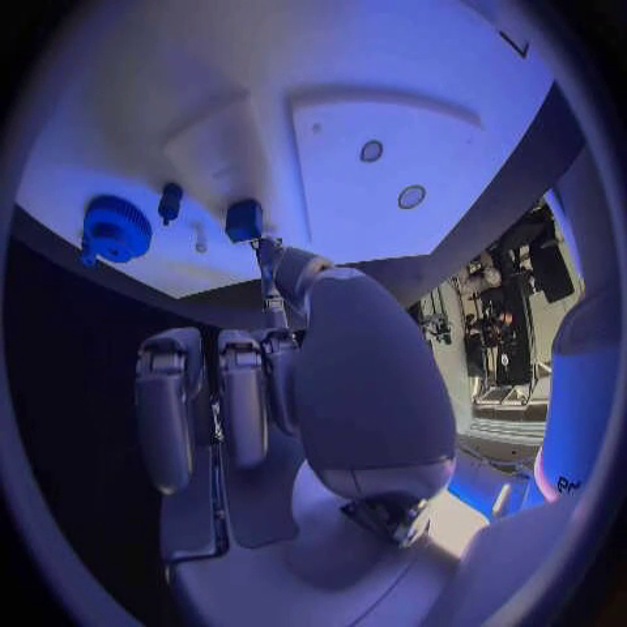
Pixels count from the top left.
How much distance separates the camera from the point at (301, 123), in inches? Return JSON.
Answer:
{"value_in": 2.5}
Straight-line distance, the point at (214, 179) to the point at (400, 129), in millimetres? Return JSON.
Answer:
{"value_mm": 106}
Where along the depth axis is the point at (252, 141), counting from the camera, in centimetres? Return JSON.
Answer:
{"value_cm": 7.0}
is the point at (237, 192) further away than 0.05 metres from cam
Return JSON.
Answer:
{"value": true}
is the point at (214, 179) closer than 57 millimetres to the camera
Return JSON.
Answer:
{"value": false}
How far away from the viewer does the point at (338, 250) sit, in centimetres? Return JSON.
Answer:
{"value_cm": 17.7}
